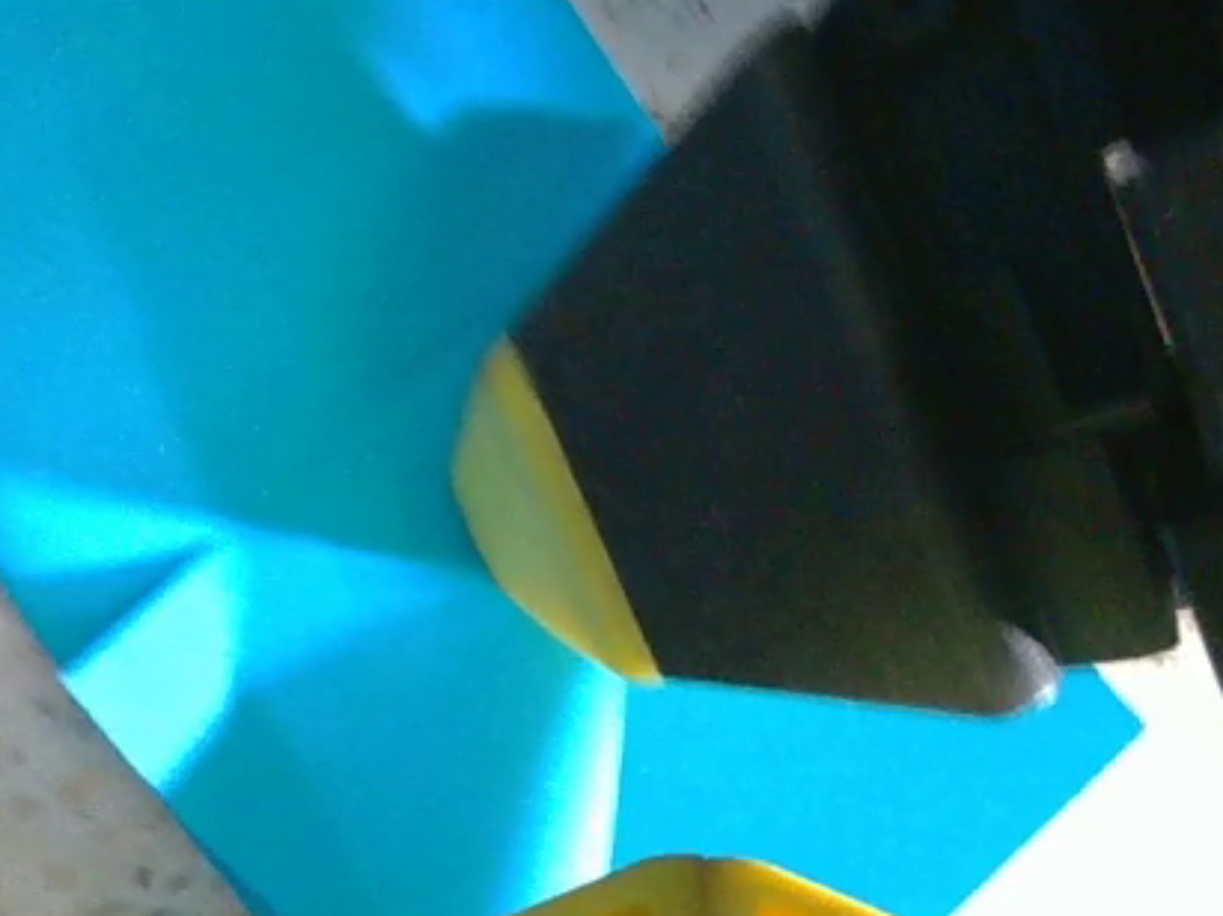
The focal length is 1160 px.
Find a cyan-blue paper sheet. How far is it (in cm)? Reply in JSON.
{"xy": [174, 123], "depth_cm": 13.6}
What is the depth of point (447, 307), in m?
0.145
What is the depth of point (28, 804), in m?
0.122
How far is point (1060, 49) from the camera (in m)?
0.085
